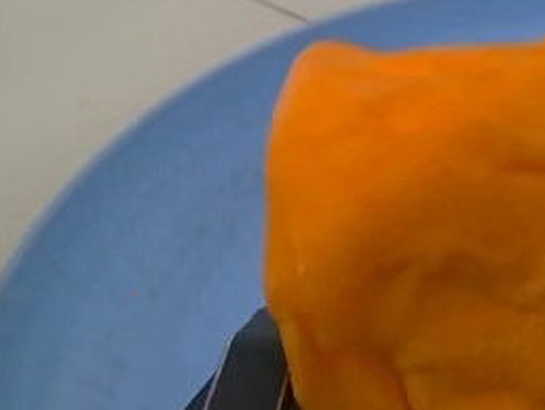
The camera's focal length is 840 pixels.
What is the Euclidean distance between point [60, 290] and point [233, 398] in inches?
Answer: I'd say 4.9 inches.
checking depth order, point [60, 290] or point [233, 398] nearer the camera?
Answer: The nearer one is point [233, 398].
How far is point [508, 174] from where the picture was taken in inches?
Answer: Point [508, 174] sits about 2.4 inches away.
Is point [379, 396] nearer the camera than point [482, 30] is? (Y/N)
Answer: Y
Tell which is farther away: point [349, 392] or point [129, 203].
Answer: Point [129, 203] is farther.
